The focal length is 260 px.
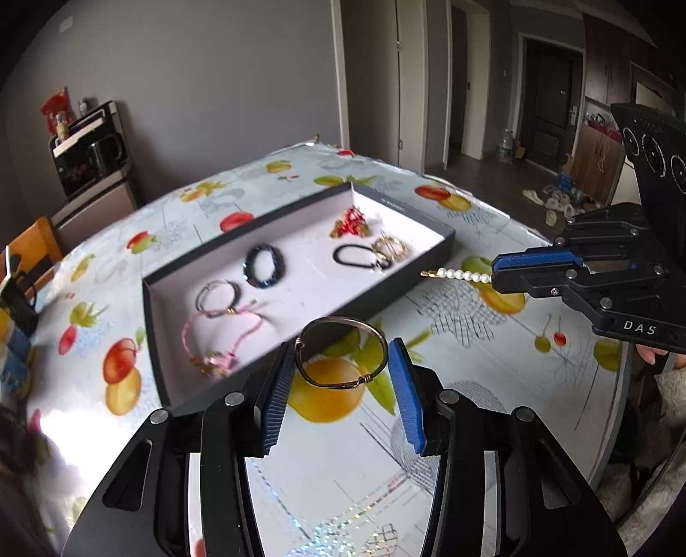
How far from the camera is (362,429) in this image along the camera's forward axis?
0.522ft

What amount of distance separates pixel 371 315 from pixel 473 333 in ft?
0.302

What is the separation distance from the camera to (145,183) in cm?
100.1

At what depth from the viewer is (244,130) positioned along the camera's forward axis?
118.8cm

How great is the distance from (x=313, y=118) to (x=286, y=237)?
4.716ft

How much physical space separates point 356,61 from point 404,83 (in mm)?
477

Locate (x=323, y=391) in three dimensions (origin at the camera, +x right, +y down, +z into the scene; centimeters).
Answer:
(-1.5, 7.9, 18.2)

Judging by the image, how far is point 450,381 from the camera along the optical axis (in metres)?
0.178

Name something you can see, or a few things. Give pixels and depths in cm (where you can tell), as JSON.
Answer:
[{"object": "clip", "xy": [457, 274]}, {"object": "black tray", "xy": [446, 251], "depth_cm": 25.3}, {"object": "thin metal bangle", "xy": [339, 319]}, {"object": "dark bead bracelet", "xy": [264, 266]}, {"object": "black hair tie", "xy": [358, 257]}, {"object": "red ornament", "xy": [350, 225], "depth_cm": 30.8}]

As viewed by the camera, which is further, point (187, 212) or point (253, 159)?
point (253, 159)

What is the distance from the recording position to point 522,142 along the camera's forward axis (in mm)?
2763

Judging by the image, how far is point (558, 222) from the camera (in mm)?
1657

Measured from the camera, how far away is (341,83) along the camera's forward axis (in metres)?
1.320

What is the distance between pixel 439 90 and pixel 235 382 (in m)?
2.584

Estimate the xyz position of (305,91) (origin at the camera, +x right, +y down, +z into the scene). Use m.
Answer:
(-0.221, -1.129, 1.245)

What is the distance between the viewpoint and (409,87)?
1.780 m

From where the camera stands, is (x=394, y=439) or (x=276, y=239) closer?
(x=394, y=439)

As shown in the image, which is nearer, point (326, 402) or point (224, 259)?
point (326, 402)
